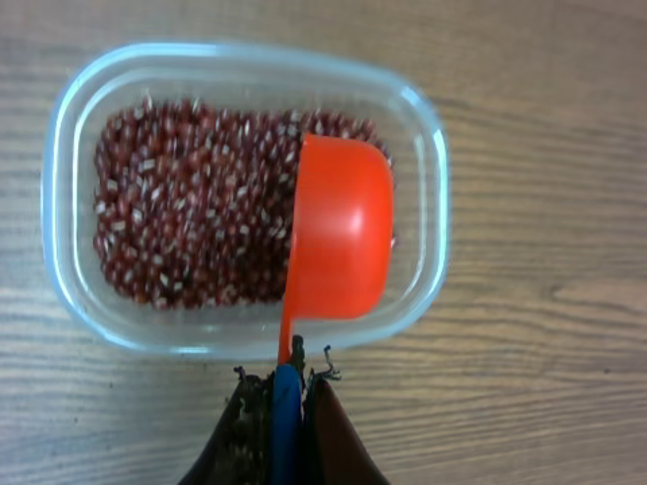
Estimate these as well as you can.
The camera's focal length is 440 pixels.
**Question:** How much distance separates the camera from pixel (x=43, y=131)? Tell me briefly.
**Answer:** Looks like 8.0 inches.

**Question:** What is the distance between the camera and pixel (x=231, y=381)? Tell me briefly.
**Answer:** Looks like 9.2 inches.

**Question:** So which is further, pixel (x=259, y=45) or pixel (x=458, y=109)? Tell me briefly.
**Answer:** Pixel (x=458, y=109) is farther.

**Question:** What's the range from the camera to pixel (x=593, y=384)? Tell me briefly.
**Answer:** Roughly 12.8 inches from the viewpoint.

**Question:** Tell me which of pixel (x=314, y=457) and pixel (x=241, y=152) is more distant from the lens. Tell me briefly.
**Answer:** Pixel (x=241, y=152) is the farther one.

